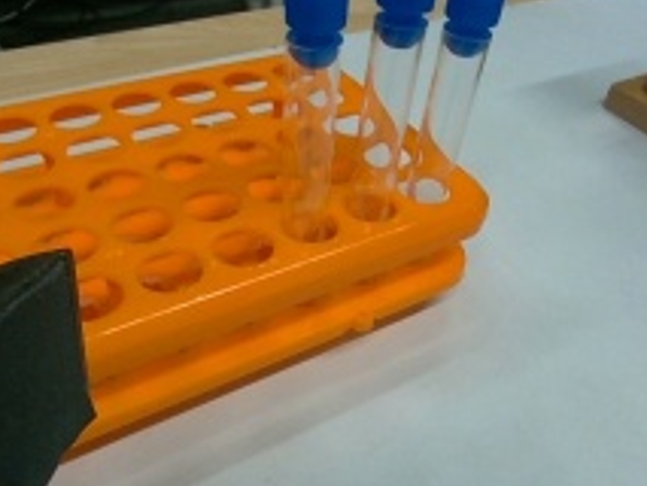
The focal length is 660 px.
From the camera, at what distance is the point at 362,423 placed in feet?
0.681

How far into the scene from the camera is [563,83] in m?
0.399

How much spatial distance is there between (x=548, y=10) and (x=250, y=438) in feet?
1.365

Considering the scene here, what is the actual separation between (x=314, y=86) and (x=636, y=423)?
0.153m

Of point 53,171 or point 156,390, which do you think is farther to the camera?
point 53,171

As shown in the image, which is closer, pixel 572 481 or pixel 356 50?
pixel 572 481

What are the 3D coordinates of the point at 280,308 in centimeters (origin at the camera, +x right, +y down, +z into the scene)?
(-1.2, 1.9, 19.4)

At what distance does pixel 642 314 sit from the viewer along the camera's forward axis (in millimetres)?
254

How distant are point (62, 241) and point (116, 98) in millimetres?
79

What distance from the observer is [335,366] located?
0.224 m

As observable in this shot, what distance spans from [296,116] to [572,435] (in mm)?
134

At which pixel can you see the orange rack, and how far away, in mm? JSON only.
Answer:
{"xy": [150, 220], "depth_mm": 204}

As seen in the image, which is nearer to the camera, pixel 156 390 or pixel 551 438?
pixel 156 390

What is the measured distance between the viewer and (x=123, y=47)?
43.1cm

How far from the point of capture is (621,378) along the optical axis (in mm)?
229

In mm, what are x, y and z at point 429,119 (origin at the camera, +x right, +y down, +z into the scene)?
(33, -38, 206)

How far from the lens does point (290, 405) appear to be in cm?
21.1

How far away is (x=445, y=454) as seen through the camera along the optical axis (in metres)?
0.202
